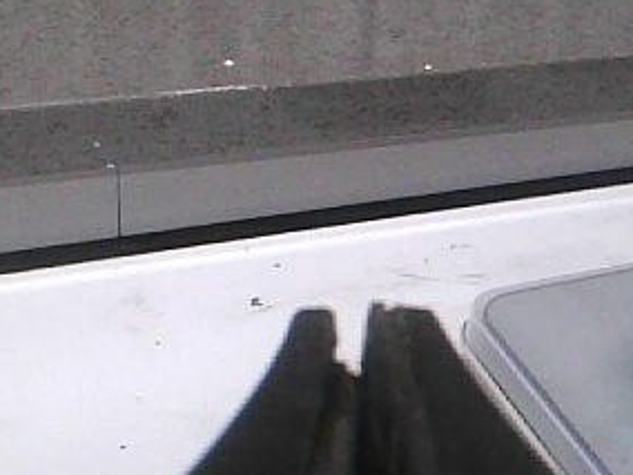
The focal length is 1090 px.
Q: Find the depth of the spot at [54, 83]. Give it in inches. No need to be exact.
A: Roughly 22 inches
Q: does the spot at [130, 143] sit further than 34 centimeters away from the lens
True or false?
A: True
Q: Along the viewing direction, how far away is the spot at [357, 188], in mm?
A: Roughly 633 millimeters
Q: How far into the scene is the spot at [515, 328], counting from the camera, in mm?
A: Roughly 497 millimeters
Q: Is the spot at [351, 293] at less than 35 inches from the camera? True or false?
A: True
